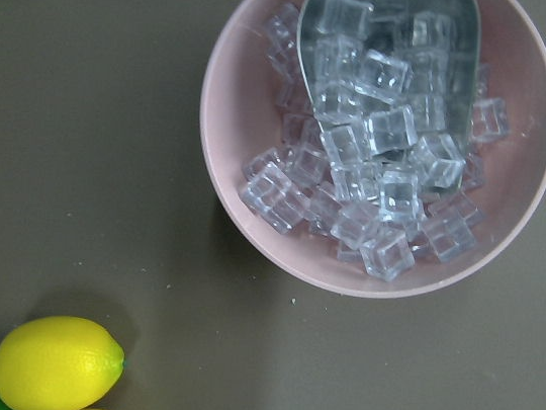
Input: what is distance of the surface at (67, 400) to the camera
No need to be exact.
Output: 33 cm
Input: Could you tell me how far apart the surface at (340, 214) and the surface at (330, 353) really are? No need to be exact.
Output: 13 cm
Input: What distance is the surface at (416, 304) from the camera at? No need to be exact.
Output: 35 cm
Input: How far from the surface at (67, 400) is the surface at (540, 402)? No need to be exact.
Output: 34 cm
